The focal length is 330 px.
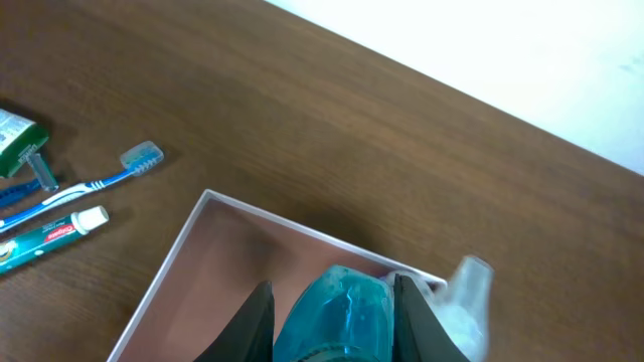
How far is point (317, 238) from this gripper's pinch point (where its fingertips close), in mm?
153

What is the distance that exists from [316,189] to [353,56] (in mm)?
213

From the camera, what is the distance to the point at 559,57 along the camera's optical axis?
14.41 inches

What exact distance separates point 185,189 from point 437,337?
31.9cm

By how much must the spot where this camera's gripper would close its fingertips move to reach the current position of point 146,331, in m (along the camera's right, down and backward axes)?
(-0.148, 0.095, -0.182)

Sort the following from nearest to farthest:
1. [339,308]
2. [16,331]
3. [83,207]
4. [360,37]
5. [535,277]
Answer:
[339,308]
[16,331]
[83,207]
[535,277]
[360,37]

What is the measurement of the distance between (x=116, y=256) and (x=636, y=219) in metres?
0.60

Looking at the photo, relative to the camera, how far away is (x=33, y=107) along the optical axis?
1.155ft

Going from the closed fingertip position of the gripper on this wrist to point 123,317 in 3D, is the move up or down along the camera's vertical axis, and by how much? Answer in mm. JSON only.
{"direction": "down", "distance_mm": 84}

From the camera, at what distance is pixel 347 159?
0.38 m

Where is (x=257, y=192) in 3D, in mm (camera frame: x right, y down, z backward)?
(-66, 13, -348)

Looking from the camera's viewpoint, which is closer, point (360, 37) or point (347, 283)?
point (347, 283)

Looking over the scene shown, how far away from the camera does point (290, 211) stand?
0.34 m

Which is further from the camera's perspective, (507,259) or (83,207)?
(507,259)

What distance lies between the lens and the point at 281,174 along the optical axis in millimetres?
361

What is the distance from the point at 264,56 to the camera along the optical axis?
1.416 feet

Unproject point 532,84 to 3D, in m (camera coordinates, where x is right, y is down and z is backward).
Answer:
(0.267, -0.119, -0.404)

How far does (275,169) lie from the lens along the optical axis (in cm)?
36.2

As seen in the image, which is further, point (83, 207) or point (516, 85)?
point (516, 85)

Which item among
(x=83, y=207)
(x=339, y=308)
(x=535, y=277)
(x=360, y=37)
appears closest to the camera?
(x=339, y=308)

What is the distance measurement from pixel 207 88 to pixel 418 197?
0.925 feet

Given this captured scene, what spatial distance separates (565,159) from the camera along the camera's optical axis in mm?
432

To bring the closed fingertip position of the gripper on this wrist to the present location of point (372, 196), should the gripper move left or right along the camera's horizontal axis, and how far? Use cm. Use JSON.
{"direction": "right", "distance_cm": 6.0}

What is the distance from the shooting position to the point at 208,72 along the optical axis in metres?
0.41

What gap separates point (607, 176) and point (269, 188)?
44.5 centimetres

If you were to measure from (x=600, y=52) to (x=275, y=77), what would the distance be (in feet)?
1.19

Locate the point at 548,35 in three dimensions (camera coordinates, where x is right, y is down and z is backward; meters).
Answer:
(0.251, -0.158, -0.353)
